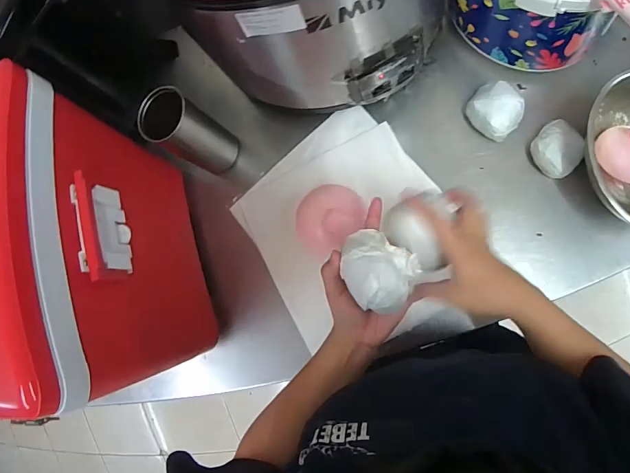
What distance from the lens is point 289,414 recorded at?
416 millimetres

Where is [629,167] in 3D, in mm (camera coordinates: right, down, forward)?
(419, -83, 450)

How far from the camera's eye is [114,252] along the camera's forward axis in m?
0.393

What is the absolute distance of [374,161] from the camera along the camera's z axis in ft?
1.900

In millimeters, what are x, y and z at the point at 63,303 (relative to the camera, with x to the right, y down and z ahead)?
(-224, 65, 322)

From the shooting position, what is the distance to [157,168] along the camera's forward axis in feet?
1.822

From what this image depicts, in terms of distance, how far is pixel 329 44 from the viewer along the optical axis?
20.61 inches

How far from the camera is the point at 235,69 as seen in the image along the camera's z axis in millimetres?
542

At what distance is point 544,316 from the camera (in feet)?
1.132

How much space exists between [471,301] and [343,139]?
31.4 centimetres

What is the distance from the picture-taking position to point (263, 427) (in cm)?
42.2

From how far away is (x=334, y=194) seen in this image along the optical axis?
0.551 meters

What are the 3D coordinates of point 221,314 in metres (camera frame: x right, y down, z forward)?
(-0.148, 0.121, 0.638)

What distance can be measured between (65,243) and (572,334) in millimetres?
468
